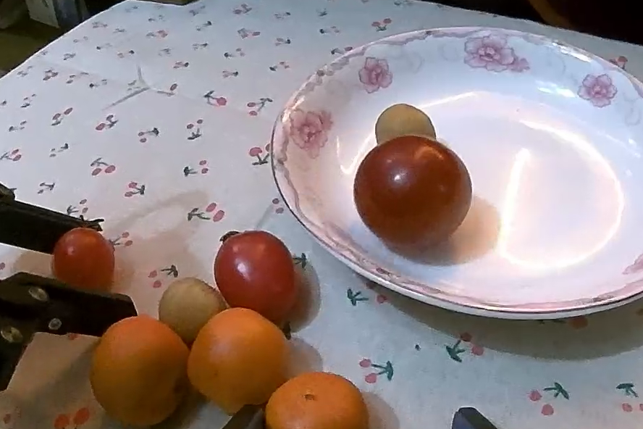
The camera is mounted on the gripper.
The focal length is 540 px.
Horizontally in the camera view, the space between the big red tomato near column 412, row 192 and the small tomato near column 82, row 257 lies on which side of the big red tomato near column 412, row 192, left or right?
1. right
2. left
2

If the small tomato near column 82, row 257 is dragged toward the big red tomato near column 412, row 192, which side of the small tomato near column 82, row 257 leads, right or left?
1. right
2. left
1

